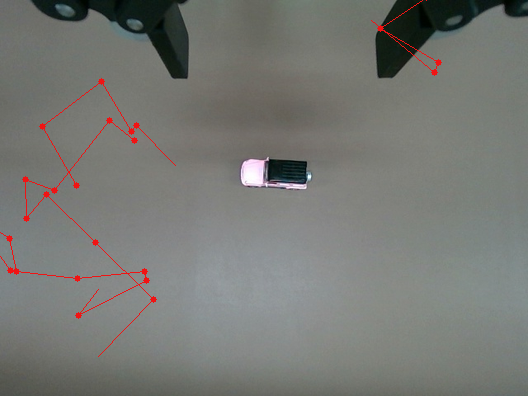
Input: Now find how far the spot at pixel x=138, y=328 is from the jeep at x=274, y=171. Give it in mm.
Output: 385
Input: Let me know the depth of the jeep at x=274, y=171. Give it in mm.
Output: 584
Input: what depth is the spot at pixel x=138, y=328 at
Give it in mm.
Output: 588
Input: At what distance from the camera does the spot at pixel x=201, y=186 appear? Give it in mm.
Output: 625
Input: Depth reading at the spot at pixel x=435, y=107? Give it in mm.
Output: 656
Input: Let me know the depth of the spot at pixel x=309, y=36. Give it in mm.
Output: 669
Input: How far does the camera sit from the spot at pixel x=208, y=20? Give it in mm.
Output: 669
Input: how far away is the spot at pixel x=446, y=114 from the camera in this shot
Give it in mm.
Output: 654
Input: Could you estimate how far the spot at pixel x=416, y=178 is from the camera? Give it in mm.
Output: 636
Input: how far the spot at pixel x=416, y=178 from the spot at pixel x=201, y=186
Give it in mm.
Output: 426
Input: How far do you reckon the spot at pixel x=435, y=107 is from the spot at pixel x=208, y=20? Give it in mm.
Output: 505
